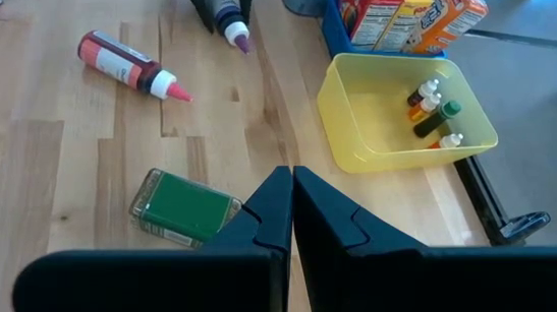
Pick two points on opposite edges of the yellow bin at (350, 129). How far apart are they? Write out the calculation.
True size ≈ 19.6 cm
Edges: (320, 116), (478, 100)
Apparent size = sqrt((478 - 320)^2 + (116 - 100)^2) = 159 px
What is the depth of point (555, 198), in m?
1.683
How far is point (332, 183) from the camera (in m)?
0.358
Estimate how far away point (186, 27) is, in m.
0.409
